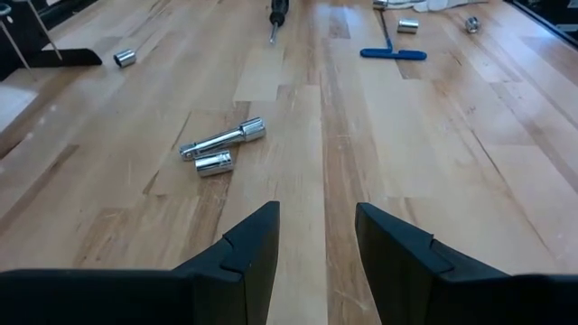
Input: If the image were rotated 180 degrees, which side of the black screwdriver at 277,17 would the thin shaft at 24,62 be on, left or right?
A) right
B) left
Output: A) right
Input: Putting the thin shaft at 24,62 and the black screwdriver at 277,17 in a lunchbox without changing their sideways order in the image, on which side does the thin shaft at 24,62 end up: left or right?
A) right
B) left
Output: B) left
